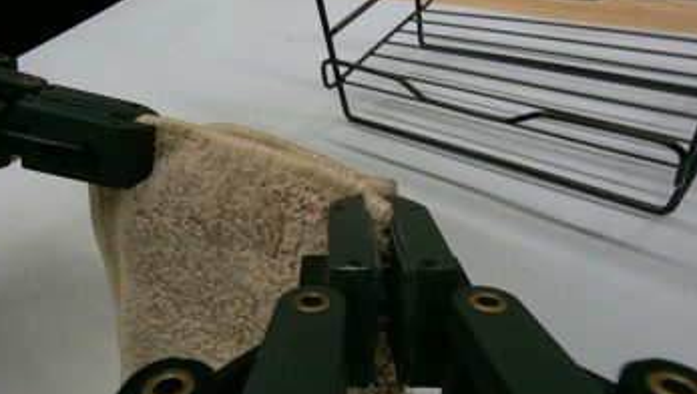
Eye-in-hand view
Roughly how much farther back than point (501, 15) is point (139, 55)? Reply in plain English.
Around 8.4 cm deeper.
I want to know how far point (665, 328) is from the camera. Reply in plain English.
Roughly 18.0 cm from the viewpoint.
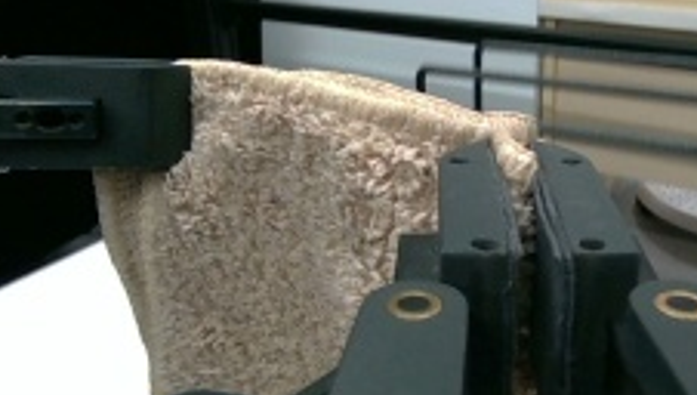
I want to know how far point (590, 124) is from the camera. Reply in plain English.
Roughly 147.0 cm from the viewpoint.
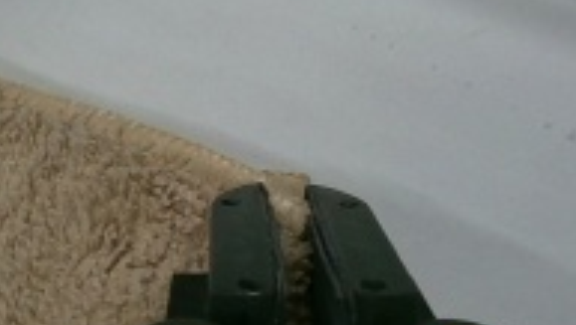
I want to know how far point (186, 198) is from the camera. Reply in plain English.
Roughly 10.7 cm from the viewpoint.
